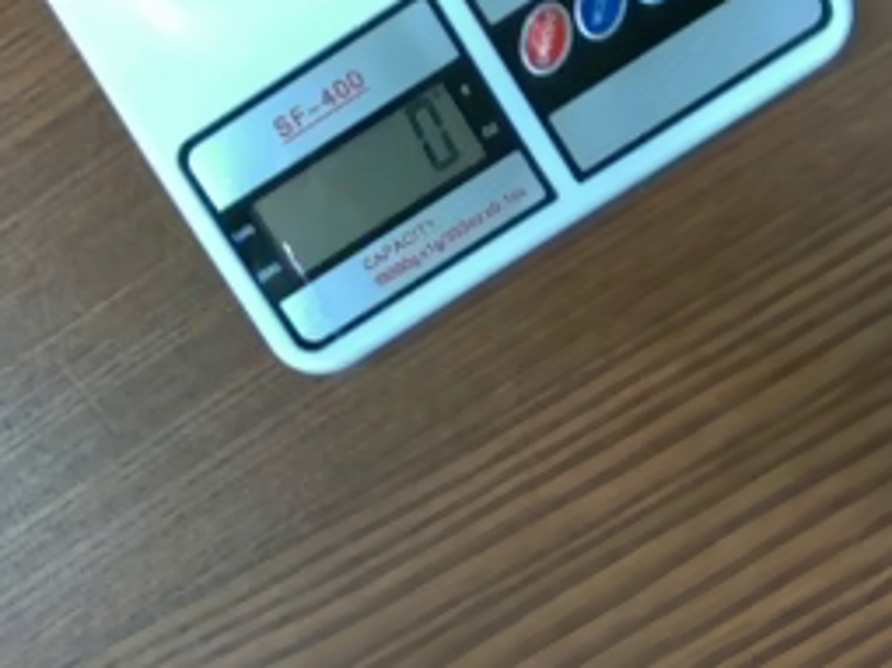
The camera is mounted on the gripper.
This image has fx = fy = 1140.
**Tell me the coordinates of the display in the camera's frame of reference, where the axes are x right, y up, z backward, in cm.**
(-0.2, 4.0, -25.5)

